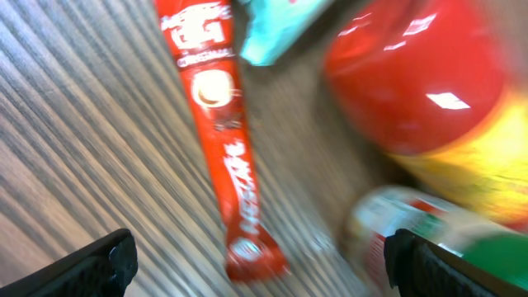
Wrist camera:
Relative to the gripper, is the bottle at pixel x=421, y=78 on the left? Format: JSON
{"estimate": false}
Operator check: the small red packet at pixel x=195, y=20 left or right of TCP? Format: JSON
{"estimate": "left"}
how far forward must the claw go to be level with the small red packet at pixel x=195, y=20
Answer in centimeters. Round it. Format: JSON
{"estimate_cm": 6}
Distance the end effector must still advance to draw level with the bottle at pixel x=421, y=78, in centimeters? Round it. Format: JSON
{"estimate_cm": 3}
